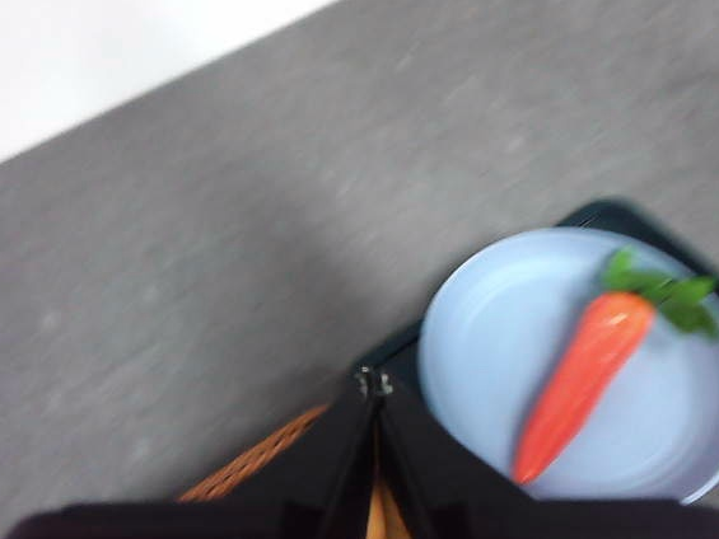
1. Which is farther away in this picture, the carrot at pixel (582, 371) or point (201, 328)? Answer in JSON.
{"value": "point (201, 328)"}
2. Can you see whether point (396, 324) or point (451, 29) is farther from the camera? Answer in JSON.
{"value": "point (451, 29)"}
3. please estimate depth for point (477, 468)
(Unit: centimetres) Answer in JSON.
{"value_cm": 8.6}
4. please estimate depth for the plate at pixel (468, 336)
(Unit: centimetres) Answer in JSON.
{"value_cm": 41.1}
